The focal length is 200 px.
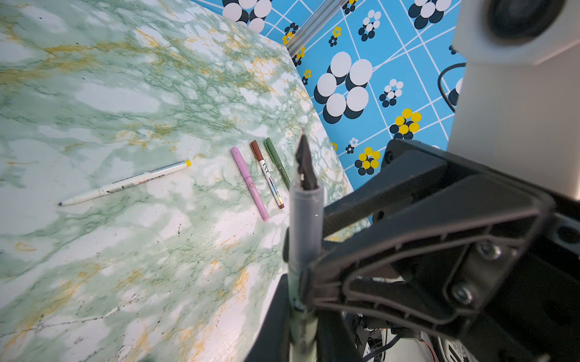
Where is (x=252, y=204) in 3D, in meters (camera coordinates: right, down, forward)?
(-0.083, 0.057, 0.358)

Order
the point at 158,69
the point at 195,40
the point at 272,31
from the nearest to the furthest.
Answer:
the point at 158,69, the point at 195,40, the point at 272,31

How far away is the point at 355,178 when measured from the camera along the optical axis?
731 mm

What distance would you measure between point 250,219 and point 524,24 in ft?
1.120

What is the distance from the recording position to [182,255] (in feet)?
0.817

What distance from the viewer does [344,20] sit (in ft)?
2.311

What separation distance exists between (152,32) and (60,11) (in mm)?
105

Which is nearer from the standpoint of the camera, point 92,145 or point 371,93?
point 92,145

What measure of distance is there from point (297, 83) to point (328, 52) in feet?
0.569

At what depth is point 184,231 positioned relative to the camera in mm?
261

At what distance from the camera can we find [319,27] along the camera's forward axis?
74.5cm

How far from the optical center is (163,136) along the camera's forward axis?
0.937 ft

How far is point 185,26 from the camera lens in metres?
0.398

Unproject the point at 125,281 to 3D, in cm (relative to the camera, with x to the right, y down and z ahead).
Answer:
(-17.5, 10.5, 20.4)

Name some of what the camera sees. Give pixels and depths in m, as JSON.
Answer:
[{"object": "uncapped yellow-ended pen", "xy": [126, 184], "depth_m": 0.227}]

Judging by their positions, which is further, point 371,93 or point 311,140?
point 371,93

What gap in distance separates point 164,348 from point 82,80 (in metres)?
0.297

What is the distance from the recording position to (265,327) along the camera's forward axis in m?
0.065
